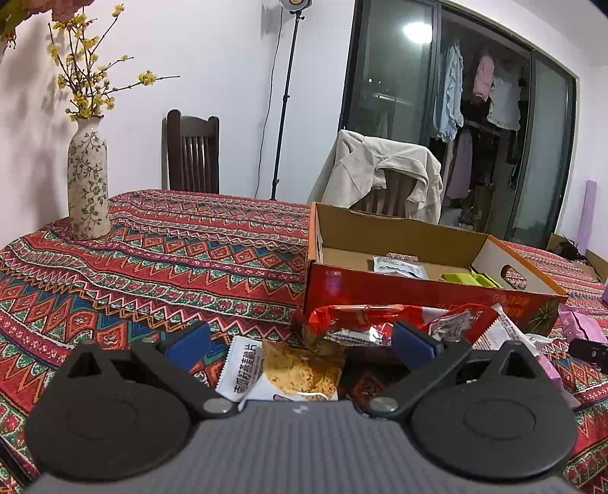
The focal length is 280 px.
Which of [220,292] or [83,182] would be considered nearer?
[220,292]

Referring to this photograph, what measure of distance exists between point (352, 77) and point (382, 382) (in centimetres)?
205.4

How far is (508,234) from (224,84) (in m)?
2.589

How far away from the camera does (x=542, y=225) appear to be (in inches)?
82.02

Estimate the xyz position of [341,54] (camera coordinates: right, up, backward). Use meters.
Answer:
(0.280, 1.381, -1.607)

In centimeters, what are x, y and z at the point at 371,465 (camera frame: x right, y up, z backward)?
(1.3, -3.9, -4.1)

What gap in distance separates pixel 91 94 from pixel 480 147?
4.051m

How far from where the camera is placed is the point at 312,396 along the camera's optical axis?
0.521 feet

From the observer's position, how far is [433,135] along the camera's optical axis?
238.8 centimetres

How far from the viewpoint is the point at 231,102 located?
1.197 metres

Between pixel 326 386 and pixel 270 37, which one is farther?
pixel 270 37

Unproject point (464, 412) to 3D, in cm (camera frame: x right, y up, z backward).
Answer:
(3.8, -3.7, -5.0)

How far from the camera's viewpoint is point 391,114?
189.4 cm

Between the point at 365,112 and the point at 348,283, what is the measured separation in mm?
2011

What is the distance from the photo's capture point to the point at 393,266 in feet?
1.280

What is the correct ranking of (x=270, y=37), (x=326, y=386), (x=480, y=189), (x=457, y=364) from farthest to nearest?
1. (x=480, y=189)
2. (x=270, y=37)
3. (x=326, y=386)
4. (x=457, y=364)

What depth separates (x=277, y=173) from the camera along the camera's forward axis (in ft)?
6.007

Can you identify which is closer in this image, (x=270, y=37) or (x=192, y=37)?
(x=192, y=37)

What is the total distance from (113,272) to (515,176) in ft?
12.741

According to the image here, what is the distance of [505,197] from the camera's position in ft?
9.965

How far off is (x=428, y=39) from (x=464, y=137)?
160.5 cm

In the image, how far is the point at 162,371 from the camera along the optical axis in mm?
71

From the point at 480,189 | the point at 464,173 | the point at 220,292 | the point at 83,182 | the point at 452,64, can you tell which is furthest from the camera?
the point at 480,189
